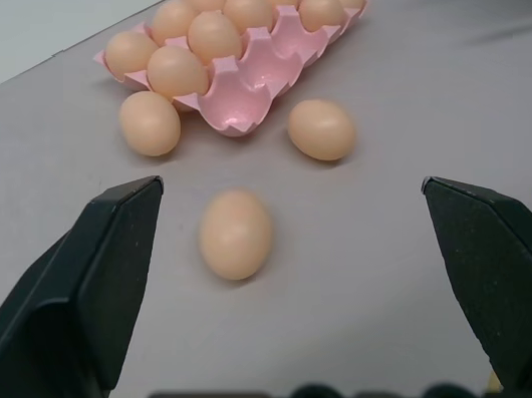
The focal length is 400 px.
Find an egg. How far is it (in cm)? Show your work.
Pixel: (237, 228)
Endpoints: (235, 189), (235, 279)
Span in the image = 279 - 189 = 90 px
Physical span ≈ 4.6 cm
Depth = focal length × physical span / span in the image = 400 × 4.6 / 90 = 20.4 cm
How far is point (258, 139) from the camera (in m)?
0.278
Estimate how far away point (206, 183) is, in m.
0.250
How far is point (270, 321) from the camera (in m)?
0.195
